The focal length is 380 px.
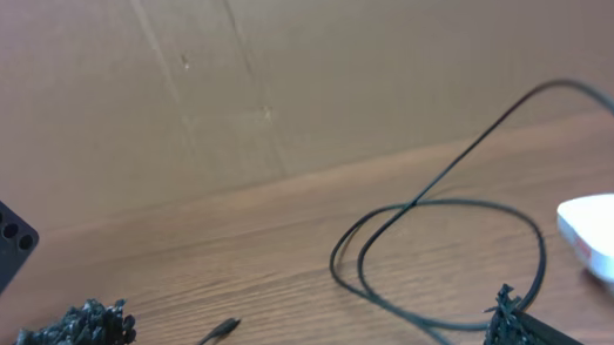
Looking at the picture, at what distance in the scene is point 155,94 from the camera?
0.636m

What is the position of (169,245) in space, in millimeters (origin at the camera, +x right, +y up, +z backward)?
(-204, -110, -563)

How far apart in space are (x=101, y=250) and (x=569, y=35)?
77.0 cm

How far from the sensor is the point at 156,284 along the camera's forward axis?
477 mm

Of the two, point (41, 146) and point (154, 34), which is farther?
point (41, 146)

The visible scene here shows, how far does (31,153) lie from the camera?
718 mm

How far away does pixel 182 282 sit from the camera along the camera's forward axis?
46.5 centimetres

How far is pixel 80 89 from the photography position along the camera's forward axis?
65.1 cm

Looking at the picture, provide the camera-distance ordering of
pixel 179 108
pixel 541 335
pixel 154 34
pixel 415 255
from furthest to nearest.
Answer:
pixel 179 108 → pixel 154 34 → pixel 415 255 → pixel 541 335

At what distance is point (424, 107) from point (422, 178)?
0.129 meters

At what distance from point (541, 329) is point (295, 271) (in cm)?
35.6

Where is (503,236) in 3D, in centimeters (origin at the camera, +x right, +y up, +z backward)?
(19.2, -6.3, -37.1)

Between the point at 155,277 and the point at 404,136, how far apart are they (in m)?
0.419

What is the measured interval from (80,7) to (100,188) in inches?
12.64

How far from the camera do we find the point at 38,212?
77.6 cm

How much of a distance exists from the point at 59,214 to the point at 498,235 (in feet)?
2.627

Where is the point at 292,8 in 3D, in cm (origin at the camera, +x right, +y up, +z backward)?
(-2.0, 23.5, -55.3)

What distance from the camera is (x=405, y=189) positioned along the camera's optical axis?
0.505 metres

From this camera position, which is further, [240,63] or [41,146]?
[41,146]

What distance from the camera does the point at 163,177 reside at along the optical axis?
27.57 inches

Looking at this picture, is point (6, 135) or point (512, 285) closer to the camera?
point (512, 285)

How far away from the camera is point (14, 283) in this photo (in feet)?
1.995

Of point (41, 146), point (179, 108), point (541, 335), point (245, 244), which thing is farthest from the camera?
point (41, 146)
